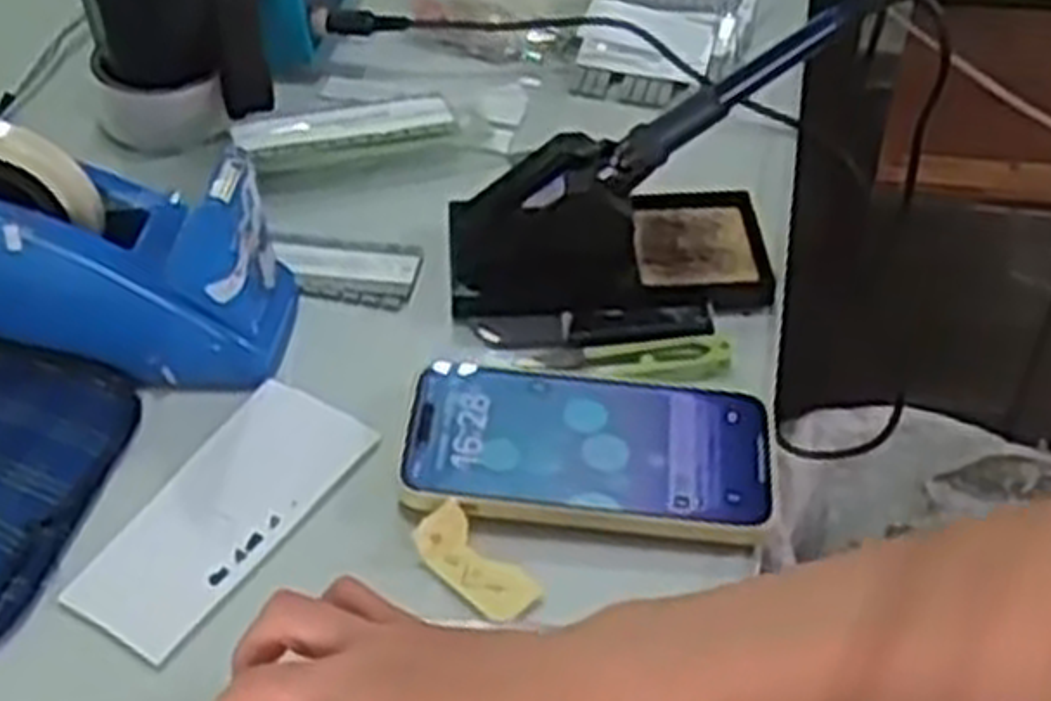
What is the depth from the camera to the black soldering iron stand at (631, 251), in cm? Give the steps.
Edge pixels: (448, 255), (759, 224)
True size across the view ≈ 15.7 cm
Size in pixels = √((759 − 448)² + (255 − 224)²) = 313 px
Focal length ≈ 1370 px
Depth = focal length × true size / size in pixels = 1370 × 15.7 / 313 = 68.7 cm
